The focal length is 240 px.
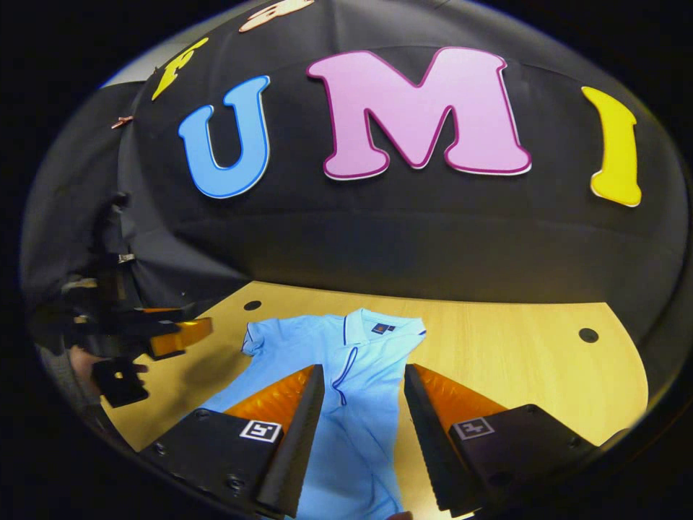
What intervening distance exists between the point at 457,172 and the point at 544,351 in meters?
0.392

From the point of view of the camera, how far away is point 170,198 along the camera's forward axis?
1.843ft

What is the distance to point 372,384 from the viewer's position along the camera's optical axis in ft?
1.031

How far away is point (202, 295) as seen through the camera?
0.729 meters

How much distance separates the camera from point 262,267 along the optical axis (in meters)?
0.656

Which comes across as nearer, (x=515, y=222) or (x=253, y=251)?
(x=515, y=222)

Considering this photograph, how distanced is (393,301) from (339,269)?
0.525ft

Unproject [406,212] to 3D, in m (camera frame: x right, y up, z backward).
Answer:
(0.107, 0.098, -0.402)

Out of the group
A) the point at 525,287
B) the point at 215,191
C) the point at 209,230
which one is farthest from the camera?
the point at 209,230

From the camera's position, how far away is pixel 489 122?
0.827 feet

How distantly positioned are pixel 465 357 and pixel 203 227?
0.745 metres

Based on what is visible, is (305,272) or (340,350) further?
(305,272)

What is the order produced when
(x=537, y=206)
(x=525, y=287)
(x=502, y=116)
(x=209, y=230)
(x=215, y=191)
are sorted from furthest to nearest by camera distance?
(x=209, y=230) > (x=215, y=191) > (x=525, y=287) > (x=537, y=206) > (x=502, y=116)

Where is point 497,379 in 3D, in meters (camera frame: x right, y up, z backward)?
(0.231, -0.209, -0.254)

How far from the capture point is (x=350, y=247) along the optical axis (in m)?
0.499

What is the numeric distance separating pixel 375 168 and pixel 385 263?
230 mm

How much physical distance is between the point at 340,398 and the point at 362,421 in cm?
6.0

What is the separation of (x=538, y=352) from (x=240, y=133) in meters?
0.756

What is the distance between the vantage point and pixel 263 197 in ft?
1.572

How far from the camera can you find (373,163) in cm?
36.1

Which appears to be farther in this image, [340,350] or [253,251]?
[253,251]

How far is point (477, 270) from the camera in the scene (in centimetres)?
42.2

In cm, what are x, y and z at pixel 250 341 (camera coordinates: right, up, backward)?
(-20.5, -19.3, -42.9)
